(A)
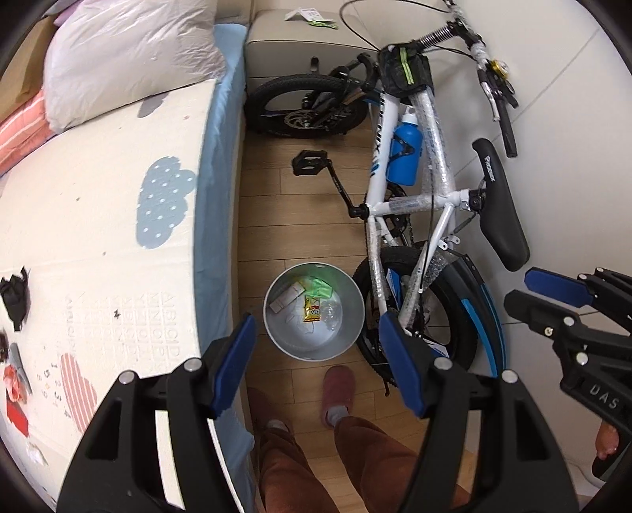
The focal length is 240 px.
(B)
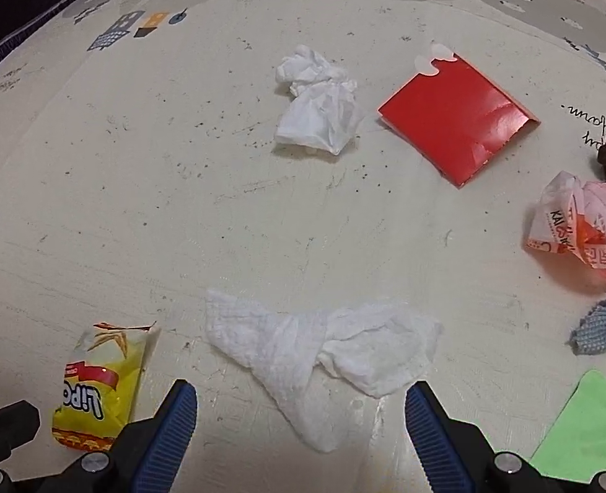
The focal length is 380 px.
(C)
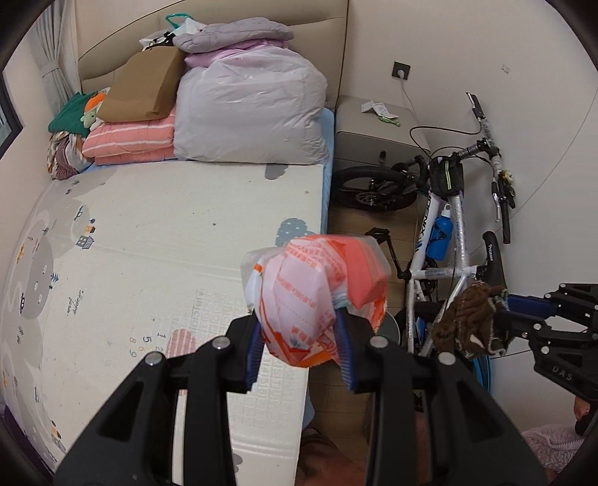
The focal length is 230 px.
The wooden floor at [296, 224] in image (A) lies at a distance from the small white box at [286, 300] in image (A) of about 27.6 centimeters.
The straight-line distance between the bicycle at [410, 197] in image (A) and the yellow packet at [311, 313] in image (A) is 46.9 centimeters.
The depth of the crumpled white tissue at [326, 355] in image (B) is 19.6 centimeters.
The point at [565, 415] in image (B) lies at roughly 17.8 centimeters from the camera.
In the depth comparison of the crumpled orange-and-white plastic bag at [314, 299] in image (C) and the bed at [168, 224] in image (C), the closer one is the crumpled orange-and-white plastic bag.
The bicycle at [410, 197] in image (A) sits 51.0 centimeters from the camera.
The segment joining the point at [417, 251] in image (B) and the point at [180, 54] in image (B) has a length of 33.1 centimeters.
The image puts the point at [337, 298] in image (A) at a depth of 78.3 centimeters.
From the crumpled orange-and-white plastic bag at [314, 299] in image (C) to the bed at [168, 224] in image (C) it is 64.2 centimeters.
